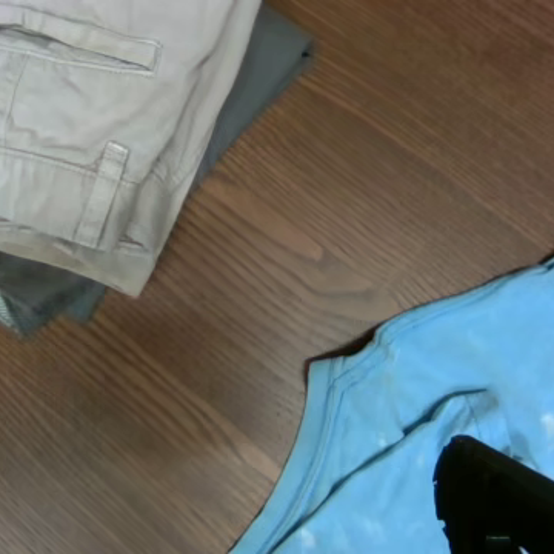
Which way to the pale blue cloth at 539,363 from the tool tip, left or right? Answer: right
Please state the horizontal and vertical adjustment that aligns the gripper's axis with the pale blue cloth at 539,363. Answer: 207mm to the right, 111mm down
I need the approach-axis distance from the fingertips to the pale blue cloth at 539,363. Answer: 183mm
